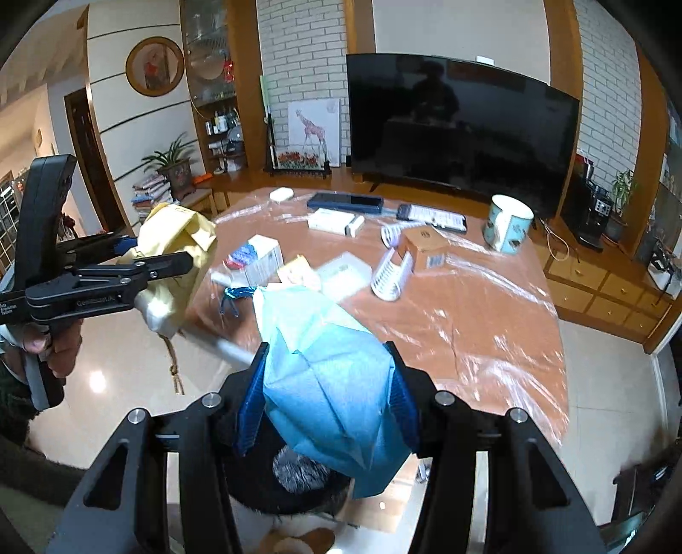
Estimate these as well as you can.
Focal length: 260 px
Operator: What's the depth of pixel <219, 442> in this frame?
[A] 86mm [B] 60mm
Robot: [B] 60mm
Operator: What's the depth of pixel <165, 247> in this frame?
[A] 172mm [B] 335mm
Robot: [A] 172mm
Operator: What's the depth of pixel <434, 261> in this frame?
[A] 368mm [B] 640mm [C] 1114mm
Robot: [A] 368mm
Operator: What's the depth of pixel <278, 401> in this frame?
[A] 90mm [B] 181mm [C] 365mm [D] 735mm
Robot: [A] 90mm
